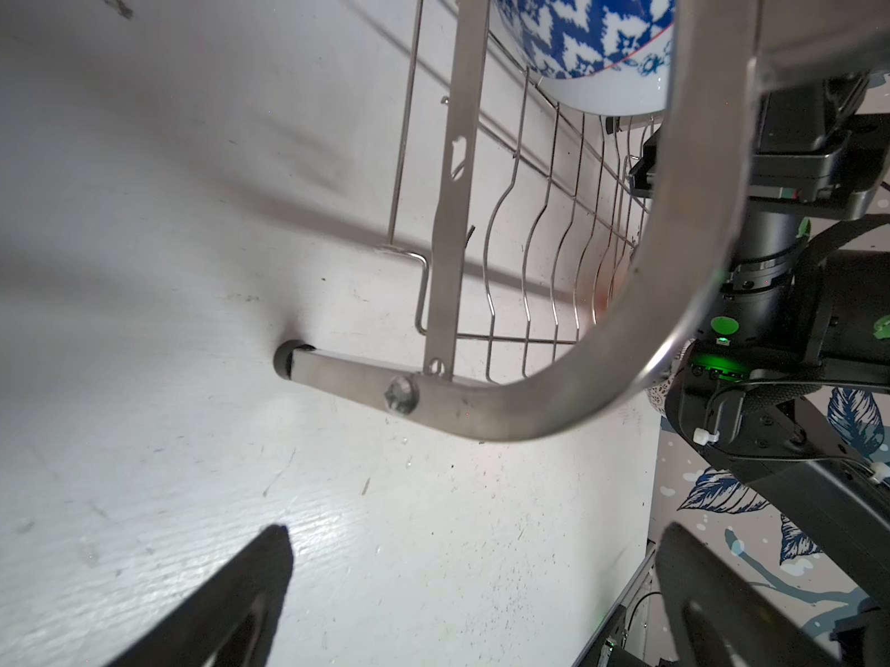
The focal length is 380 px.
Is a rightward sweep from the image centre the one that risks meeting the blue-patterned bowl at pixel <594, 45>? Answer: yes
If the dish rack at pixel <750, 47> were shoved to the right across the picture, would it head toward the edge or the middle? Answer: the edge
